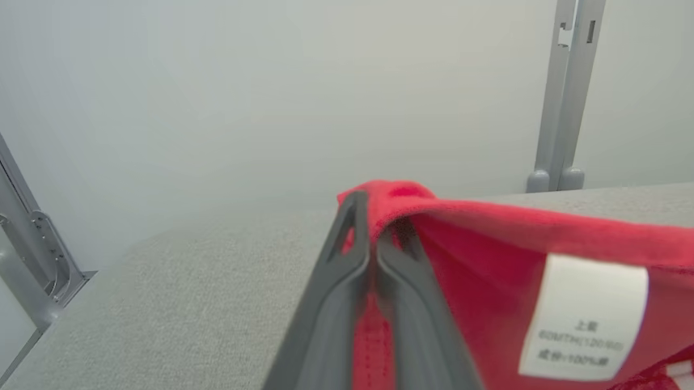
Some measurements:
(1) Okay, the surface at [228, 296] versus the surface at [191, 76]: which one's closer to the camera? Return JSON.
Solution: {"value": "surface at [228, 296]"}
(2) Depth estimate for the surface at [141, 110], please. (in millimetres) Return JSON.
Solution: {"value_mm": 687}
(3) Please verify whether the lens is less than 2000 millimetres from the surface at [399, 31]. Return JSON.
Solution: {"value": true}
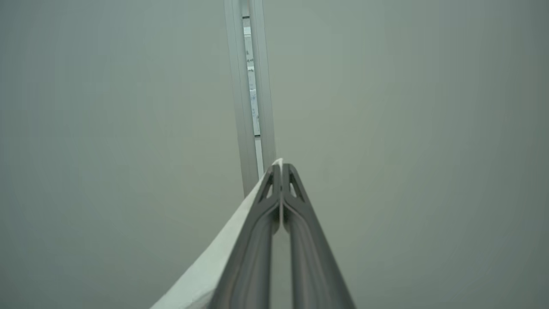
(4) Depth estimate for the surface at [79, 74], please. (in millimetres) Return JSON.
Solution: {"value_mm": 517}
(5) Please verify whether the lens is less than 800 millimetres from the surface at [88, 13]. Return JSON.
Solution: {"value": true}
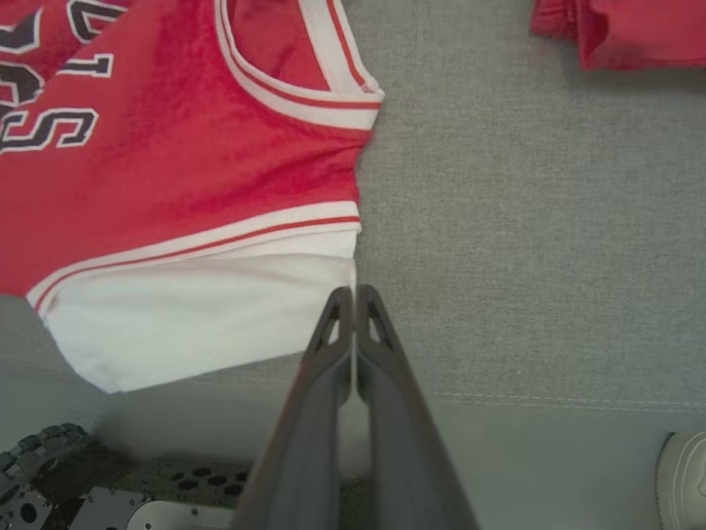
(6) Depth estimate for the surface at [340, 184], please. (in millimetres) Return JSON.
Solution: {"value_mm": 192}
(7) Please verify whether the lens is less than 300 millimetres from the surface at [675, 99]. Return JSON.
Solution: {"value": true}
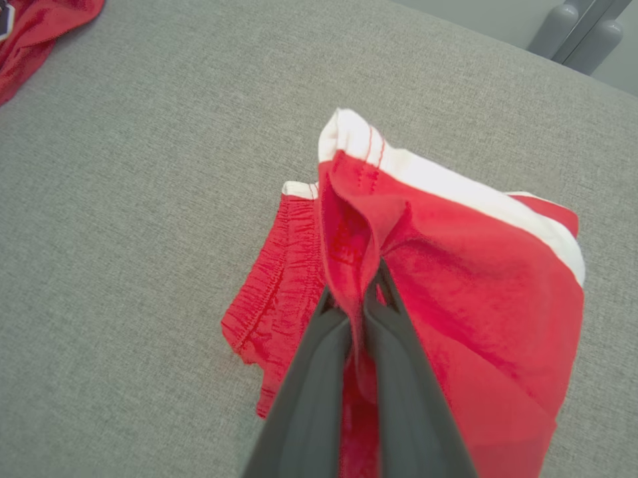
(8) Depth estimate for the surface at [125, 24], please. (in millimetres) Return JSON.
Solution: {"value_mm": 267}
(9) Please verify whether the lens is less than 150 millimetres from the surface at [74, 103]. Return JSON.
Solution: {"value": false}
